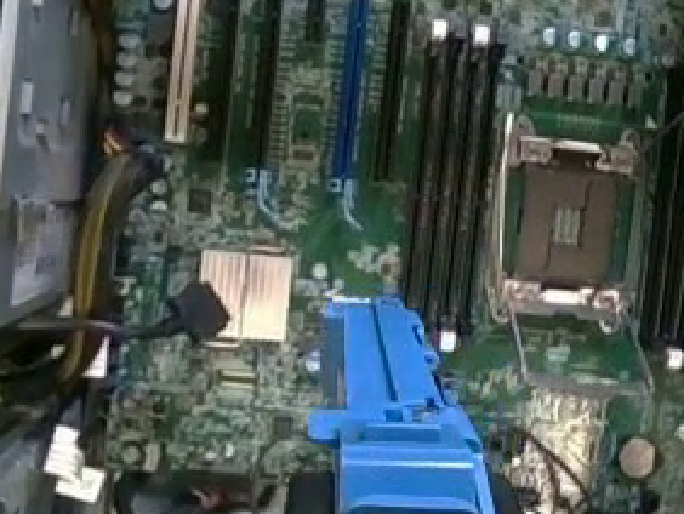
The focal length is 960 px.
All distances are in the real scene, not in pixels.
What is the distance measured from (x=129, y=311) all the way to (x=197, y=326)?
0.074 metres

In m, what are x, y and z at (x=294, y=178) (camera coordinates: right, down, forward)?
(-0.024, -0.039, 0.473)

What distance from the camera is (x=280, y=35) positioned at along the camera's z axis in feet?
1.510

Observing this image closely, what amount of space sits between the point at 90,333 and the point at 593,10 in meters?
0.292

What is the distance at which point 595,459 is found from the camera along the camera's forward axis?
0.495m

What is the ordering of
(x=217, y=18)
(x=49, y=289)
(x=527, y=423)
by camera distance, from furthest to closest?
1. (x=527, y=423)
2. (x=217, y=18)
3. (x=49, y=289)

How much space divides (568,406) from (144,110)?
0.261m

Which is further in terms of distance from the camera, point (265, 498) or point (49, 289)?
point (265, 498)

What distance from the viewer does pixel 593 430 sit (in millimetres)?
495

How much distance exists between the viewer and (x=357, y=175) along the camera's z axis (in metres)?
0.474

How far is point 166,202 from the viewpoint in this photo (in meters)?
0.469

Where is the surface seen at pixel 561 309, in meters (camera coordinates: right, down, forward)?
(0.109, 0.026, 0.480)

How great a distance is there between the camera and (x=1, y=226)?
327 millimetres

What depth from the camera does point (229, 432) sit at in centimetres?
47.9

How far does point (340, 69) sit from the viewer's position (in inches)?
18.42

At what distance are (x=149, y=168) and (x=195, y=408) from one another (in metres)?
0.139

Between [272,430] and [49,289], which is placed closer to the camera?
[49,289]

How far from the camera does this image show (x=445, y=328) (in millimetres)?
470

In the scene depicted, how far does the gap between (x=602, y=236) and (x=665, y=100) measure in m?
0.077

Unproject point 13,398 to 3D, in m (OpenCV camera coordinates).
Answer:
(-0.139, 0.060, 0.402)

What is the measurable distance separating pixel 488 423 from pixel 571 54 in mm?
191

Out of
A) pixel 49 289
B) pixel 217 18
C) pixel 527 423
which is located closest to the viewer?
pixel 49 289
